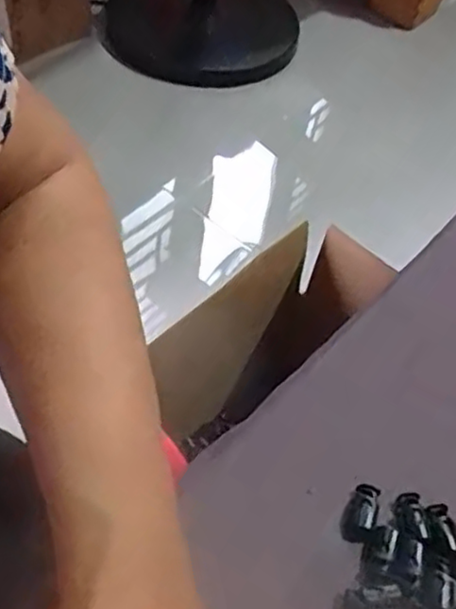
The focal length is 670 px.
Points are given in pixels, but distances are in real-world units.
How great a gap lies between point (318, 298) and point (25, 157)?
20.17 inches

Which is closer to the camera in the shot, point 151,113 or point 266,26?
point 266,26

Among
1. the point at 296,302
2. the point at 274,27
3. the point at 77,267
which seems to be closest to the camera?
the point at 77,267

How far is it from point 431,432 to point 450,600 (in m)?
0.078

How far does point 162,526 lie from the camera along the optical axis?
9.12 inches

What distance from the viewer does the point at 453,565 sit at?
270 mm

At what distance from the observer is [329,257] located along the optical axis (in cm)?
73.7

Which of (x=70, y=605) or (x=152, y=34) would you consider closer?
(x=70, y=605)

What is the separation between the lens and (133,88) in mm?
2264

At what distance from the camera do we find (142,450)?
251 mm

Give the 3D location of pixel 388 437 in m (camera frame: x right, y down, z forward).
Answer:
(0.075, 0.062, 0.315)

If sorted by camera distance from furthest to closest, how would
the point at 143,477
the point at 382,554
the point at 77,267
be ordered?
the point at 77,267
the point at 382,554
the point at 143,477

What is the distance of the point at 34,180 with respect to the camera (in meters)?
0.309

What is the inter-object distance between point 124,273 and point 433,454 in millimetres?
165

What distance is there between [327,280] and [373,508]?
0.486m

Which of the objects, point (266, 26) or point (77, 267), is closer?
point (77, 267)

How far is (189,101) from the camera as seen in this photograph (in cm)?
235.4

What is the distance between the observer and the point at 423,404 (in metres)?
0.328

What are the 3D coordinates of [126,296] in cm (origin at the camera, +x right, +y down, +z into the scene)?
(-4.6, -0.4, 30.2)

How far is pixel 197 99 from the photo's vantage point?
2.359 metres

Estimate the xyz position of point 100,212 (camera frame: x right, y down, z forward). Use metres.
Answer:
(-0.060, -0.043, 0.313)

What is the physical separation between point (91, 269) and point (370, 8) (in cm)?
161.1

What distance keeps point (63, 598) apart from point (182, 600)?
0.038 m
